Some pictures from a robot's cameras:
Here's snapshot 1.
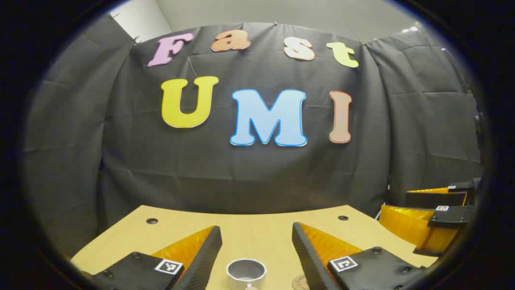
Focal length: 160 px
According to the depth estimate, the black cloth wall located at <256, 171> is seventy-eight centimetres from the camera.
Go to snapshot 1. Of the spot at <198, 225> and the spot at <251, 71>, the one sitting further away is the spot at <251, 71>.
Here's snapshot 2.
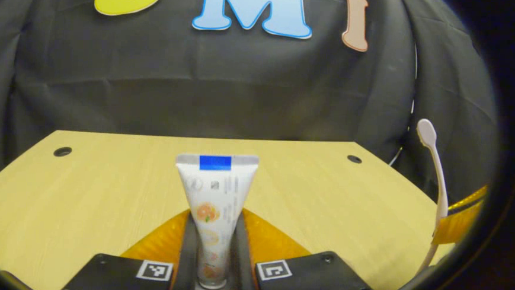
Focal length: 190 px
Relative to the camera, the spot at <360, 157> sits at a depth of sixty-four centimetres.
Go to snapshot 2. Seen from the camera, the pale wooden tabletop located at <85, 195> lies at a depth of twenty-three centimetres.
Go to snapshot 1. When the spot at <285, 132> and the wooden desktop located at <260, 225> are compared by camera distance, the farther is the spot at <285, 132>.
